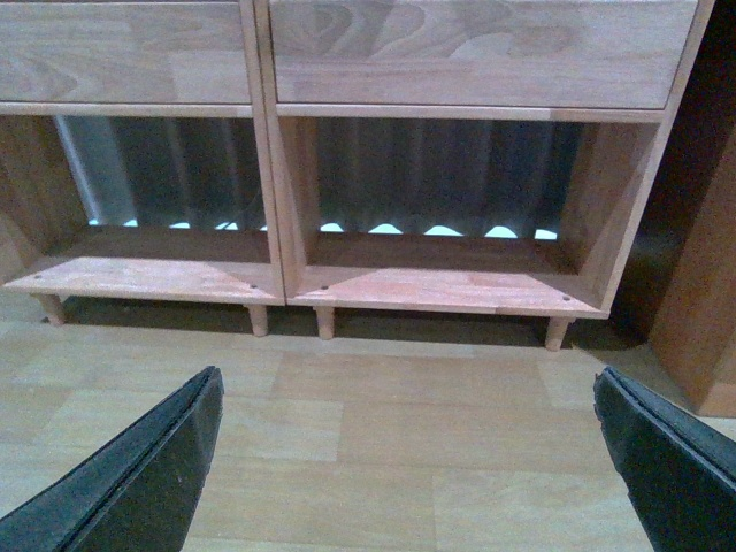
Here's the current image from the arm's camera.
What distance is the curtain @ (449, 173) from the camera at? Use a full sentence.
The distance from the camera to the curtain @ (449, 173) comes out to 103.2 cm.
What distance is pixel (337, 373) from the camera at? Use a full sentence.
The distance from the camera to pixel (337, 373) comes out to 85.9 cm.
What distance is pixel (278, 69) from the camera at? Use a full sentence.
The distance from the camera to pixel (278, 69) comes out to 66.9 cm.
